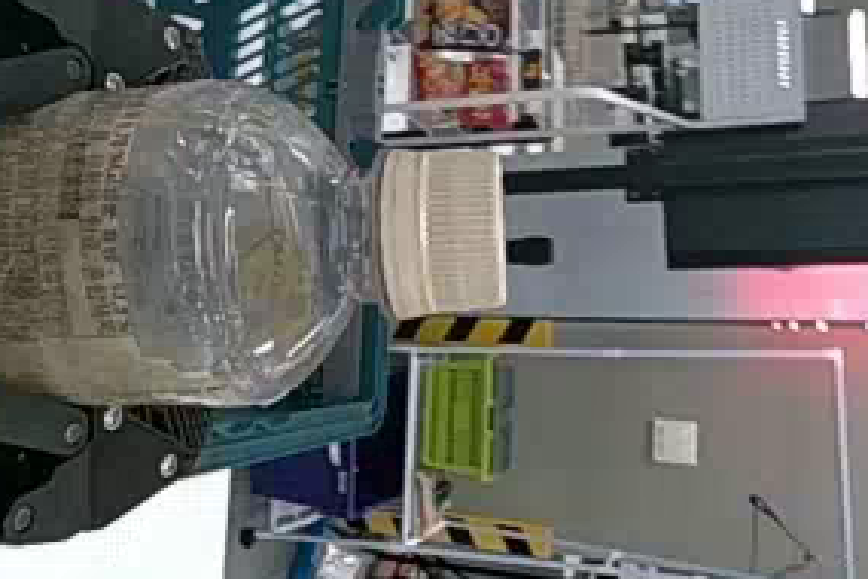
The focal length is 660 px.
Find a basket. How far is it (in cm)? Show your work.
Position in the image: (467, 440)
Endpoints: (469, 358), (469, 476)
Span in pixels = 476 - 358 = 118 px
True span ≈ 32.2 cm
Depth = focal length * true span / span in pixels = 660 * 32.2 / 118 = 180.1 cm
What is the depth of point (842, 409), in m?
1.64
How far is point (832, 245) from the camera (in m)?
1.28
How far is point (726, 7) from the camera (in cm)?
135.7
